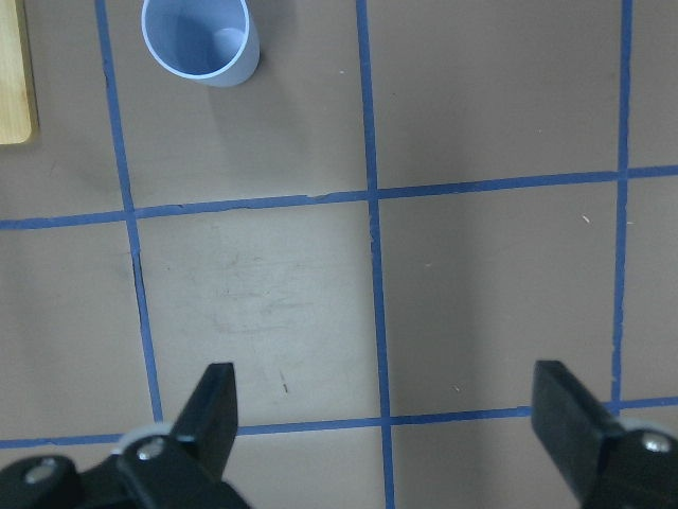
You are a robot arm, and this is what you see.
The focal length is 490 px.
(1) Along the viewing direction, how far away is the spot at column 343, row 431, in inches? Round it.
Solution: 20 inches
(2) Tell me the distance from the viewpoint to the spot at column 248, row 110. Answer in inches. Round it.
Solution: 18 inches
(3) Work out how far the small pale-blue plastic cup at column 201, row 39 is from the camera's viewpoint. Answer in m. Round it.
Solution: 0.44 metres
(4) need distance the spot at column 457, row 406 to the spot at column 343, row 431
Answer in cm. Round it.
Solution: 12 centimetres
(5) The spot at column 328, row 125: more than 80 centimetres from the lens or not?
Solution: no
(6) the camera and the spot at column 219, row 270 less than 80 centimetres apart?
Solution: yes
